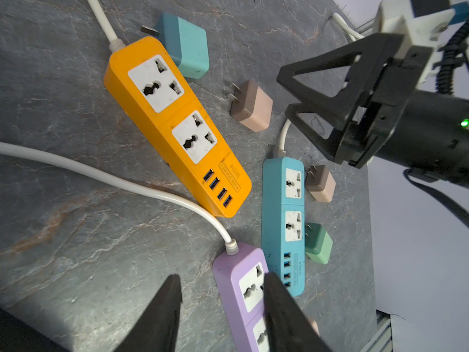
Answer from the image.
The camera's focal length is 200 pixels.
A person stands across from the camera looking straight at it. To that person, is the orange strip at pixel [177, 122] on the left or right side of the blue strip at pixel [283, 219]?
right
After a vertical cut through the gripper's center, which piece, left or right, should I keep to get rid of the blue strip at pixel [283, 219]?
left
